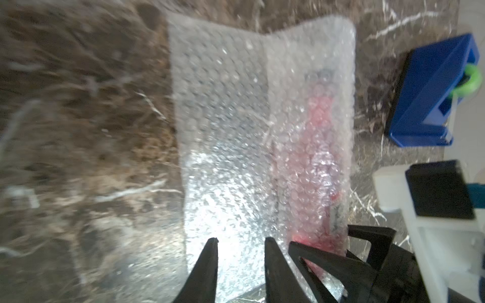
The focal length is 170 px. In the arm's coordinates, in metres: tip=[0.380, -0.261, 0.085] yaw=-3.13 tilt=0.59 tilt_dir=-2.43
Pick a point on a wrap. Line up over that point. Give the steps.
Wrap: at (226, 130)
Spot straight below the gripper: (205, 200)
Gap right in the picture ≈ 0.022 m
Gap up in the picture ≈ 0.062 m
Picture right, in the arm's axes = (cos(yaw), sin(yaw)) = (cos(-3.13), sin(-3.13)) = (-1.000, -0.012)
Picture up, in the arm's axes = (-sin(yaw), cos(yaw)) = (0.012, -1.000)
Move = gap right × picture right + gap up × picture up = 0.022 × (-1.000, -0.012) + 0.062 × (0.012, -1.000) = (-0.021, -0.062) m
New position = tip + move = (0.380, -0.261) + (-0.021, -0.062) = (0.359, -0.323) m
Distance to move = √((-0.021)² + (-0.062)²) = 0.065 m
Already lined up (within 0.02 m)? 0.065 ≥ 0.02, so no
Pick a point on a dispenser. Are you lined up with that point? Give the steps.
Dispenser: at (430, 99)
Spot straight below the gripper: (205, 200)
Gap right in the picture ≈ 0.326 m
Gap up in the picture ≈ 0.105 m
Picture right, in the arm's axes = (cos(yaw), sin(yaw)) = (cos(-3.13), sin(-3.13)) = (-1.000, -0.012)
Picture up, in the arm's axes = (-sin(yaw), cos(yaw)) = (0.012, -1.000)
Move = gap right × picture right + gap up × picture up = 0.326 × (-1.000, -0.012) + 0.105 × (0.012, -1.000) = (-0.325, -0.109) m
New position = tip + move = (0.380, -0.261) + (-0.325, -0.109) = (0.055, -0.370) m
Distance to move = √((-0.325)² + (-0.109)²) = 0.343 m
Lined up (within 0.02 m)? 0.343 ≥ 0.02, so no
